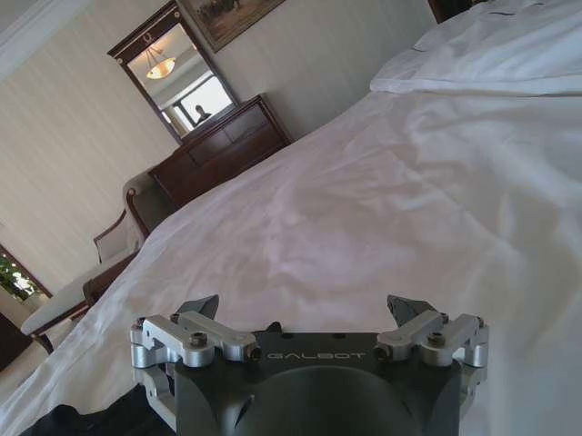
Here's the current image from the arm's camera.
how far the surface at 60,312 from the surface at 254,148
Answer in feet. Roughly 7.7 ft in a straight line.
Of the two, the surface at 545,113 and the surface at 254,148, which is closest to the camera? The surface at 545,113 is in front.
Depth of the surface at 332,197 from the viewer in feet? Roughly 2.0 ft.
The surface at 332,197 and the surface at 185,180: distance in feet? Just about 8.7 ft.
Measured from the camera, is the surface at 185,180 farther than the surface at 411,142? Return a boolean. True
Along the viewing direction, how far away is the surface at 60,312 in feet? I'd say 10.7 ft.
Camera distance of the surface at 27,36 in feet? 10.0 ft from the camera.
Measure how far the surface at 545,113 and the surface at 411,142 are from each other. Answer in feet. Estimated: 0.7 ft.
